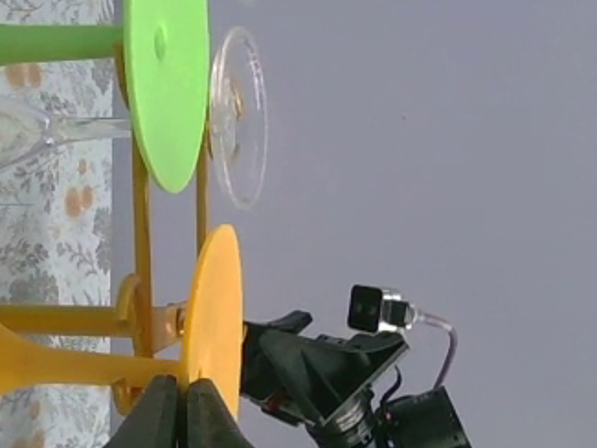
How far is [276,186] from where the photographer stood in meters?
0.987

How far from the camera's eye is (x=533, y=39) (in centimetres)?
94.8

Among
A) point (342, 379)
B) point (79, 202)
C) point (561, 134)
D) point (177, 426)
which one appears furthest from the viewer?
point (561, 134)

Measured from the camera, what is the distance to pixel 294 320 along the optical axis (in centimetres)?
65.8

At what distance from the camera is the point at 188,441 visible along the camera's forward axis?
10.2cm

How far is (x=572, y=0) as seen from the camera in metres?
0.943

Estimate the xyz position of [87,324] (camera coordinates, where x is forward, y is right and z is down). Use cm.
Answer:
(22.1, -6.8, 3.2)

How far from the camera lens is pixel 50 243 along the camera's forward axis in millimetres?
791

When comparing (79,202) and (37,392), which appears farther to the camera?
(79,202)

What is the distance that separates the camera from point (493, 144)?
37.24 inches

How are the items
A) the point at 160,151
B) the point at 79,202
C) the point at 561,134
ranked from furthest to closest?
the point at 561,134 → the point at 79,202 → the point at 160,151

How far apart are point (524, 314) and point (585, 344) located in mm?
77

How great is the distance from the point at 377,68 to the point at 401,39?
0.047m

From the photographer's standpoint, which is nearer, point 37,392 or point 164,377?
point 164,377

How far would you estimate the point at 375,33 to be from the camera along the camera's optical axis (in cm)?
97.9

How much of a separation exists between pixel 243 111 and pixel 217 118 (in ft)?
0.084

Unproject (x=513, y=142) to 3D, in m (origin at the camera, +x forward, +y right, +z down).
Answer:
(0.942, 0.262, -0.099)

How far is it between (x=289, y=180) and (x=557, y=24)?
1.232 feet

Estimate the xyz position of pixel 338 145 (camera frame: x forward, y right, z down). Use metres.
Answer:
(0.977, 0.051, -0.102)

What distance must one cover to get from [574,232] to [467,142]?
0.169 m

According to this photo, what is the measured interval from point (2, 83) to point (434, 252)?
55.9 centimetres

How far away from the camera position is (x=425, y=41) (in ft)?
3.178

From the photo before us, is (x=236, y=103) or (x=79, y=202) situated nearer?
(x=236, y=103)
